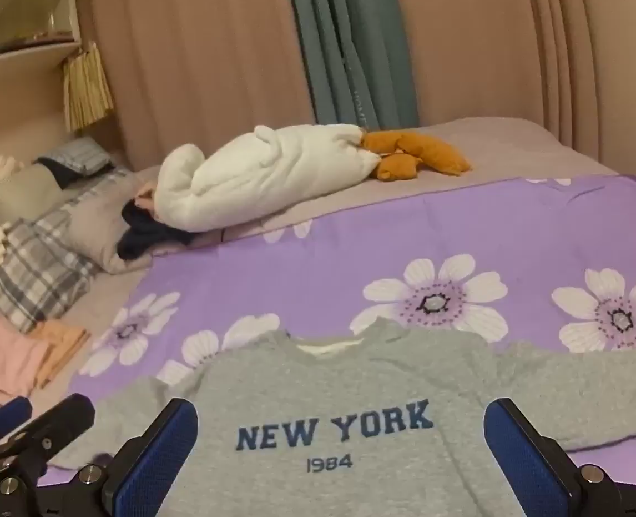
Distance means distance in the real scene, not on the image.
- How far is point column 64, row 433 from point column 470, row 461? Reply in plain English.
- Between point column 64, row 433 and point column 470, row 461, the distance is 31.4cm.
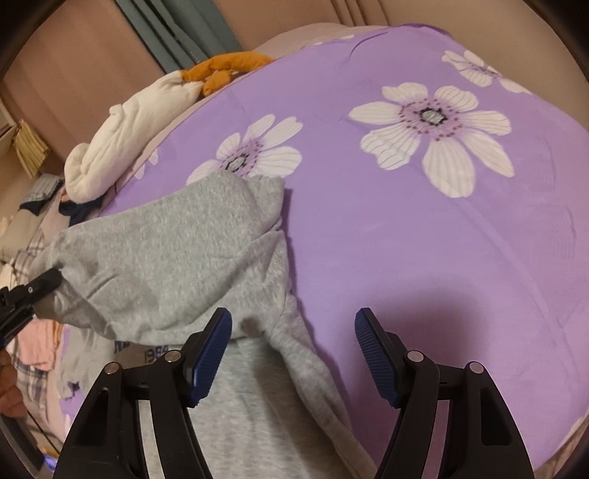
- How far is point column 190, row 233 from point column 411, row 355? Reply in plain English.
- Between point column 190, row 233 and point column 411, row 355, the distance is 17.5cm.
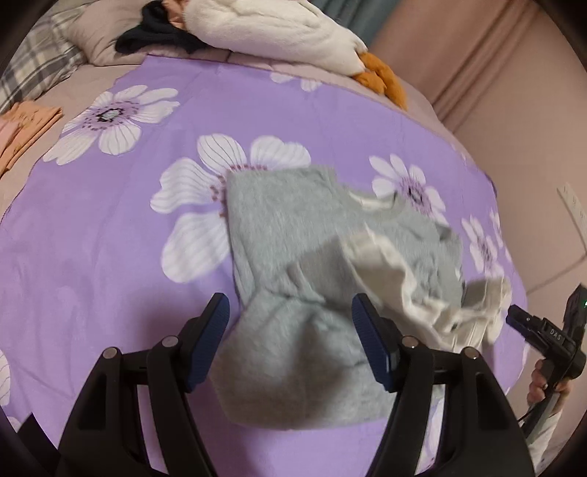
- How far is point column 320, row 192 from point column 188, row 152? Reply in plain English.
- Between point column 320, row 192 and point column 188, row 152, the distance is 17.8cm.
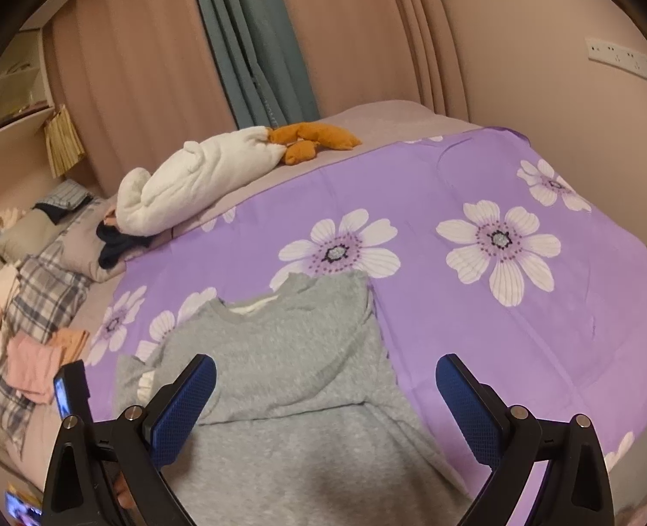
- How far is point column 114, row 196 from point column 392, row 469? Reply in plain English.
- Between point column 114, row 196 and point column 392, row 469, the distance is 147.3cm.
